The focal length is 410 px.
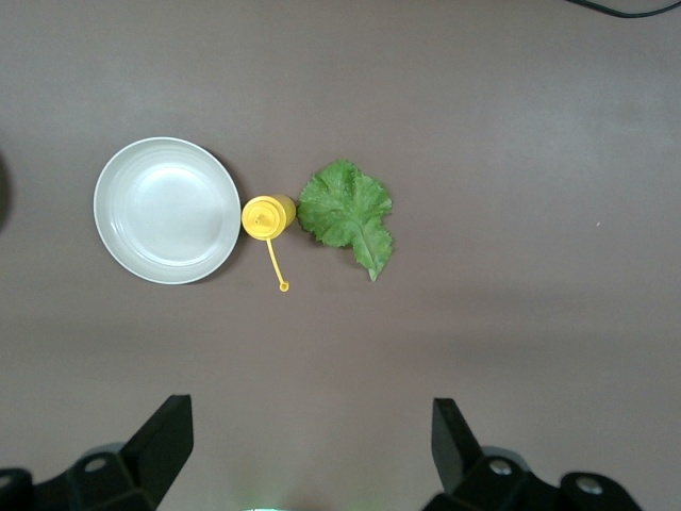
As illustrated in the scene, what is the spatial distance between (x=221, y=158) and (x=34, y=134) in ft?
0.842

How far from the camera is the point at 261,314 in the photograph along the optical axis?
60.8cm

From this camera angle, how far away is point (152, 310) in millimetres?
605

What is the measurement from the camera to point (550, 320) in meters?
0.615

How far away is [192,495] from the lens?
664mm

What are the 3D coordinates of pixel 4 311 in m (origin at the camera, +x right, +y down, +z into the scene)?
(-0.500, 0.080, 0.603)

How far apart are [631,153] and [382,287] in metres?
0.396

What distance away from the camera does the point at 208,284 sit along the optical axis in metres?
0.599

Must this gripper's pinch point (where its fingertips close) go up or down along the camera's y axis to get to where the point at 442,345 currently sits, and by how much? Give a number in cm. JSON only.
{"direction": "down", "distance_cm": 7.3}

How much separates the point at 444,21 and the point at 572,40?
0.175m

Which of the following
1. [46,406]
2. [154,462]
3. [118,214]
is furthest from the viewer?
[46,406]

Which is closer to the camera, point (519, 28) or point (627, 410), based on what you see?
point (519, 28)

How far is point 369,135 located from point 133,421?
0.562 m

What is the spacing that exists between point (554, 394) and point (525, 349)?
0.302ft

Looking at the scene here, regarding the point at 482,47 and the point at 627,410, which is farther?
the point at 627,410

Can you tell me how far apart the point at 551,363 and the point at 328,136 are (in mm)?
477

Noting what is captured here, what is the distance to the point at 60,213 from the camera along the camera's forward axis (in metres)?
0.578

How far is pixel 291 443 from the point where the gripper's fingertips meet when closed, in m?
0.543

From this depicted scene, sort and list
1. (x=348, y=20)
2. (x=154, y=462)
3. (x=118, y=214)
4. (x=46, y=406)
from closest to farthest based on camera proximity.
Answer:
(x=154, y=462)
(x=348, y=20)
(x=118, y=214)
(x=46, y=406)

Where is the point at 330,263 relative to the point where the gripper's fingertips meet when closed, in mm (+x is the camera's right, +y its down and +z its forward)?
(-7, -51, 432)

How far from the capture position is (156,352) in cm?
61.7

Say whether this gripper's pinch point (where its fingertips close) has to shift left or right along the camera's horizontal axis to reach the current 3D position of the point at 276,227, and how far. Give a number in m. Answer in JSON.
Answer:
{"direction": "left", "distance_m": 0.059}

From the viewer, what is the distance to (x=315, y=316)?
61.0 centimetres

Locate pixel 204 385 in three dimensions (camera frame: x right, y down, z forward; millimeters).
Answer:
(-211, 197, 628)

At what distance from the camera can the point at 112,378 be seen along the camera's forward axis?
0.624 meters

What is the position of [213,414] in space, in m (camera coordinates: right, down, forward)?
(-0.202, 0.245, 0.637)

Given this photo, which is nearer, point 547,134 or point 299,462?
point 547,134
